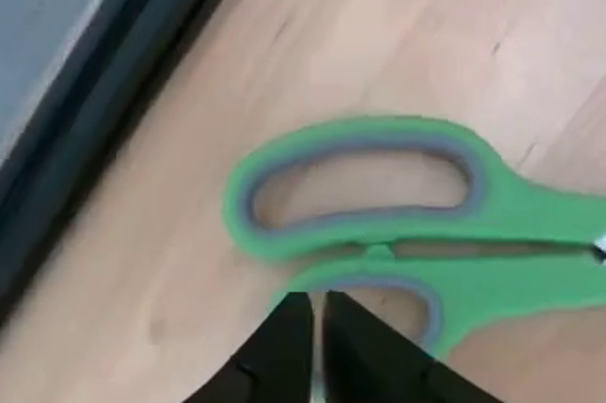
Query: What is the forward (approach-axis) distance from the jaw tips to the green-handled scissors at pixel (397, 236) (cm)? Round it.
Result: approximately 4 cm
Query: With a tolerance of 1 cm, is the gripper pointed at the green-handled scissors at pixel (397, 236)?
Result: no
